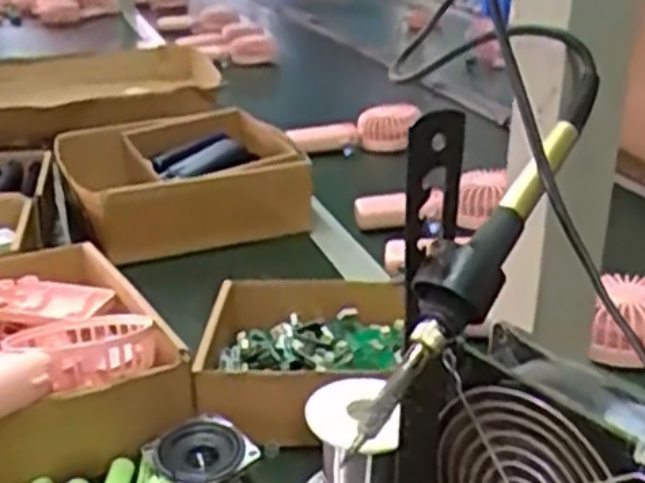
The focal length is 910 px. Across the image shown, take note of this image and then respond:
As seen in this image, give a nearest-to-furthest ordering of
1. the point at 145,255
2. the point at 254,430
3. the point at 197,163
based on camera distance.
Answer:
the point at 254,430, the point at 145,255, the point at 197,163

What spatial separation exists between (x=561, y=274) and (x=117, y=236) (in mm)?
395

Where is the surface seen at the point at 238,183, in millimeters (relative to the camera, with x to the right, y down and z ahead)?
(-76, -52, 820)

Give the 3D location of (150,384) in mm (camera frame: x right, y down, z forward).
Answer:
(-99, 82, 520)

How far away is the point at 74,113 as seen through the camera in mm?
1197

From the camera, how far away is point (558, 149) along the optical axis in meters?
0.408

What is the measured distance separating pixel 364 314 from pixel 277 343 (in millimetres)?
75

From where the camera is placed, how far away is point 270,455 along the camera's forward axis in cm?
55.1

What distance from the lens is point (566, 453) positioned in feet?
1.261

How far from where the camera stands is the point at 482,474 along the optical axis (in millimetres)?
421

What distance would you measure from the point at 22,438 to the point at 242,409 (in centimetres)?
12.9

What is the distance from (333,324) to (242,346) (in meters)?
0.079

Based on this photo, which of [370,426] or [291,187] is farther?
[291,187]

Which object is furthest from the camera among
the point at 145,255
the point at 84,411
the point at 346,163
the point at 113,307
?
the point at 346,163

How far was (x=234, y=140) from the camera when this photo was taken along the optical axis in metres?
0.877

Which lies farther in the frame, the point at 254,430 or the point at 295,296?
the point at 295,296

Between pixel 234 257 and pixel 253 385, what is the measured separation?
1.002 ft

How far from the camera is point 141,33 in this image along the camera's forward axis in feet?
6.566

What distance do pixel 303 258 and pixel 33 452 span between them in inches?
15.62

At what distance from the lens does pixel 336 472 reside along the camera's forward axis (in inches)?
19.13

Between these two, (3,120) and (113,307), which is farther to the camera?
(3,120)

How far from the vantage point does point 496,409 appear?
40.7cm

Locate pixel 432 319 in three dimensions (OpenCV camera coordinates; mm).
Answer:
(44, 32, 368)
